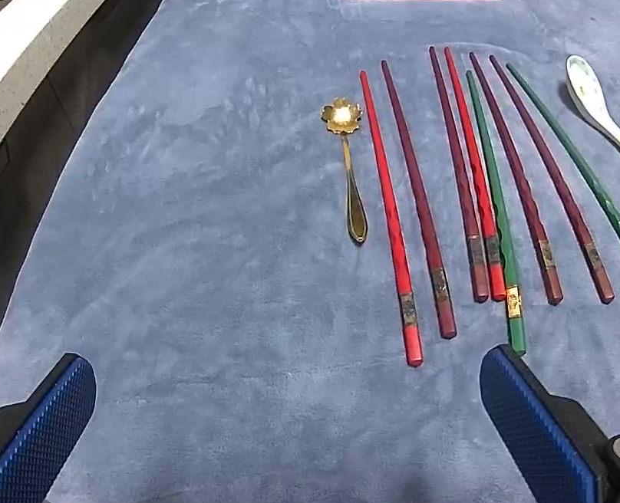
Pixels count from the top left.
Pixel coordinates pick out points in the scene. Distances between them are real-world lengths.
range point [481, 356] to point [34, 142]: 0.411 metres
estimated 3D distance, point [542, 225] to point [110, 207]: 0.285 metres
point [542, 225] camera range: 0.268 metres
